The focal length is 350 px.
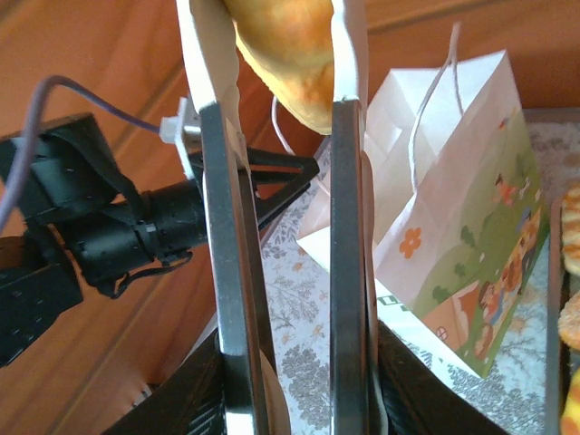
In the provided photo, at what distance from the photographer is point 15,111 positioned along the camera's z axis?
18.64 inches

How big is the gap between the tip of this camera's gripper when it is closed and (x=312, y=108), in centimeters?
8.7

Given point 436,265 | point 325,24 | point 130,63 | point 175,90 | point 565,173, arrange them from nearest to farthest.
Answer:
point 325,24 → point 436,265 → point 565,173 → point 130,63 → point 175,90

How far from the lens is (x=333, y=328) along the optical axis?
84mm

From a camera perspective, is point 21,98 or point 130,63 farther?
point 130,63

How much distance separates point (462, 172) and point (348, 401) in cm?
25.3

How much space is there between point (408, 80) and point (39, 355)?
68.4cm

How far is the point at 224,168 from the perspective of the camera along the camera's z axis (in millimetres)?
97

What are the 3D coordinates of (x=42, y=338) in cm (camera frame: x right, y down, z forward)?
(-41.1, 19.4, 57.6)

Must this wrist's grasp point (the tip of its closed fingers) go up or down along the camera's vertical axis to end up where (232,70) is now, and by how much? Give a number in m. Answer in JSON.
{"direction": "up", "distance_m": 0.082}

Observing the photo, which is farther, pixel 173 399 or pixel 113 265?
pixel 113 265

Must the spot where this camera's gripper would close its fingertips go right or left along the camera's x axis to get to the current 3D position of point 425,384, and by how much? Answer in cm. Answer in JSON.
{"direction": "right", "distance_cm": 2.3}

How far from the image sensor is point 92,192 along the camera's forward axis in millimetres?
251

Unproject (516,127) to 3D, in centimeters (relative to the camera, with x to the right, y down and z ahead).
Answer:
(20.3, -8.5, 31.6)

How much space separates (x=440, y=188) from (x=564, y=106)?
41.9 centimetres

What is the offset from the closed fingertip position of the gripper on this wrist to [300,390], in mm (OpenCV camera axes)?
(11, 218, 424)

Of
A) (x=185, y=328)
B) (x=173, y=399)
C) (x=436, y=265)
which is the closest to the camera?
(x=173, y=399)

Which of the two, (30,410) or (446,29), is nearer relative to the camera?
(446,29)

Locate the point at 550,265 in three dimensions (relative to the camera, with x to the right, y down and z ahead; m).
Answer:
(0.304, 0.052, 0.409)

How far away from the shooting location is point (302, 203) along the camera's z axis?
2.455 feet

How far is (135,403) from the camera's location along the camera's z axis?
2.349 feet

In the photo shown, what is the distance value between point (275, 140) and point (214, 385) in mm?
756

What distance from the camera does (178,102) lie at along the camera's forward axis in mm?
646

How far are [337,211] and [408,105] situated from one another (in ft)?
1.01

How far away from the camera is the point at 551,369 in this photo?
36.1cm

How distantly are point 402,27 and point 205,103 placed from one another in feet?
1.92

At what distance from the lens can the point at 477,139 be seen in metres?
0.28
